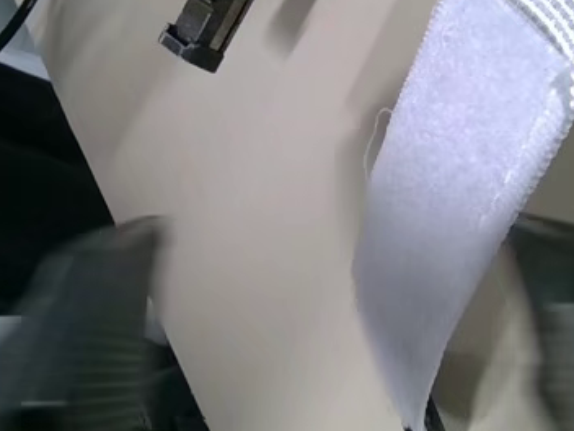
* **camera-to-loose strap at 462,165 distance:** 82 mm
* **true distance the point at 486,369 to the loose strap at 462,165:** 66 mm
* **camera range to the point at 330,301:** 165 mm
